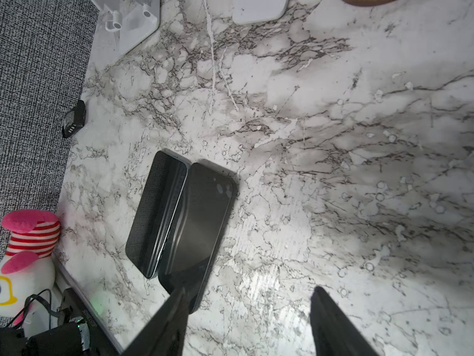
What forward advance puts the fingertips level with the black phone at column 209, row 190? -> Still 13.7 centimetres.
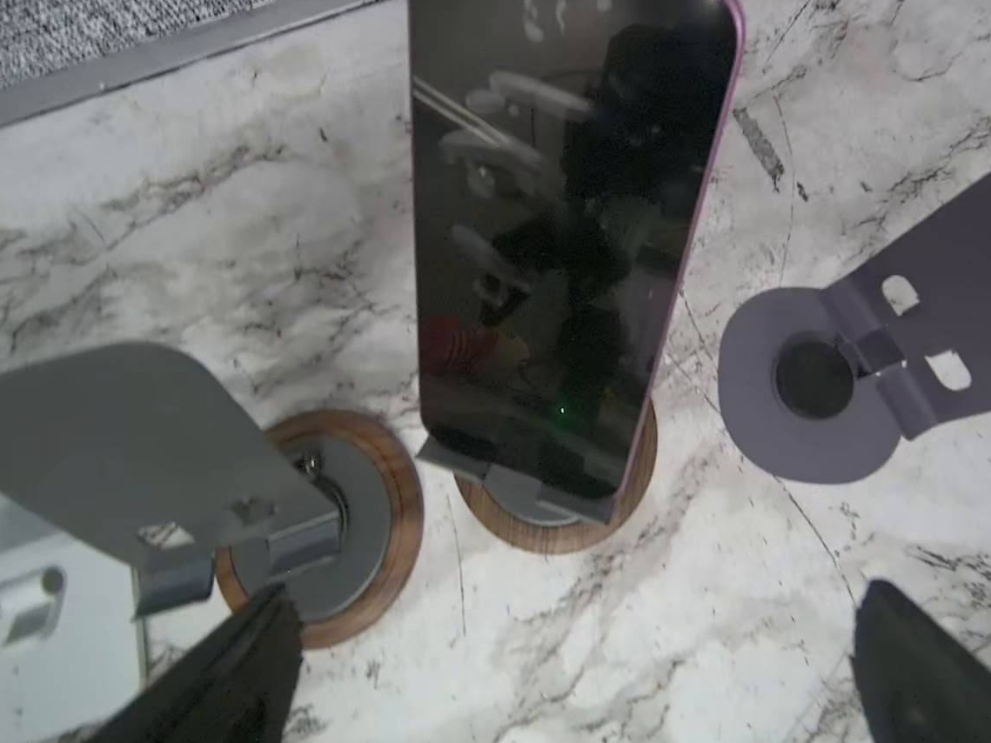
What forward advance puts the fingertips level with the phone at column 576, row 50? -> Still 6.6 centimetres.
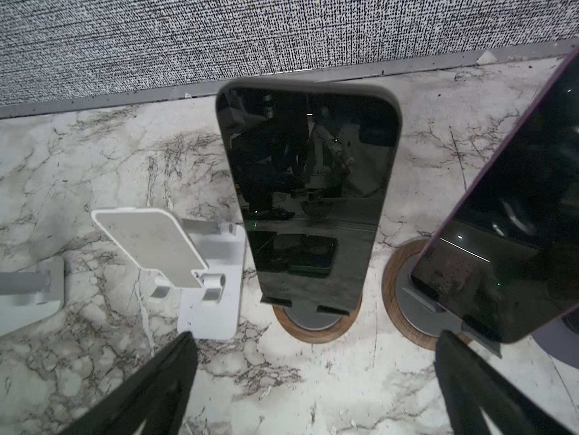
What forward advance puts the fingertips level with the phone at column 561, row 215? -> Still 3.6 centimetres.
